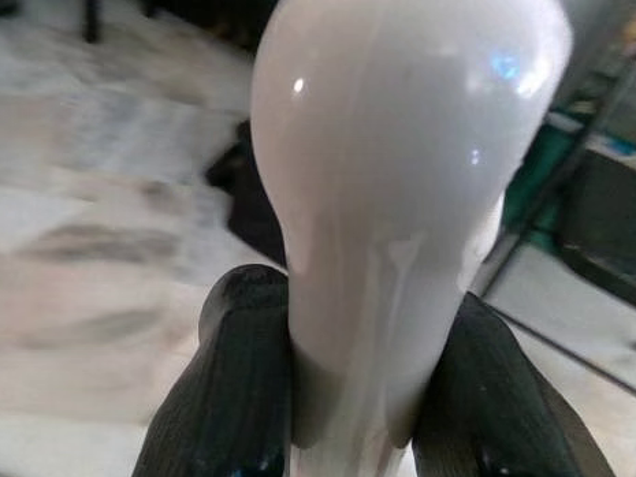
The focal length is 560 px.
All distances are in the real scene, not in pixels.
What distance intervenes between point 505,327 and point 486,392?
14 mm

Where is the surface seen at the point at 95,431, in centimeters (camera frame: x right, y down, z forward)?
(-33.0, 28.6, 80.3)

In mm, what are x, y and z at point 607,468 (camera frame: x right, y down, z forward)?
(32, 25, 61)

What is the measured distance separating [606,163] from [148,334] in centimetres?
82.8

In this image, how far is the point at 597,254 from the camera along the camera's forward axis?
797 mm

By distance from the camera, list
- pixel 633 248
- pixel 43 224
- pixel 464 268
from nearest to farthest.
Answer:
pixel 464 268
pixel 633 248
pixel 43 224

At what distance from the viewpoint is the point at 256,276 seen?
0.297ft

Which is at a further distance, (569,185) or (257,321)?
(569,185)

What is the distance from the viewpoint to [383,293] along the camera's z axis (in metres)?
0.063

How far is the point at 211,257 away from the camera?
3.513 ft

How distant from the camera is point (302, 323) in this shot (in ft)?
0.232

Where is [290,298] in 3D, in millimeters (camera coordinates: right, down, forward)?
(-4, 8, 73)

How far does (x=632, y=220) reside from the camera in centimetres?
86.5

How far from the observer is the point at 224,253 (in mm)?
1089

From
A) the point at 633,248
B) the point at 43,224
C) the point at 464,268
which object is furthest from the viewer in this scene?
the point at 43,224

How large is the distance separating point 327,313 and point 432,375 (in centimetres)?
1.9

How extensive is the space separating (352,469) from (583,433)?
3.9 cm

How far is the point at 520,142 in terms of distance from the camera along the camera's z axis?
2.43 inches

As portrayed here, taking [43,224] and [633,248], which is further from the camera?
[43,224]

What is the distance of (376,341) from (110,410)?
861 millimetres

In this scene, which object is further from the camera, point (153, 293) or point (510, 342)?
point (153, 293)

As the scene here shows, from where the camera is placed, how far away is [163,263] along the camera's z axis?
1030mm
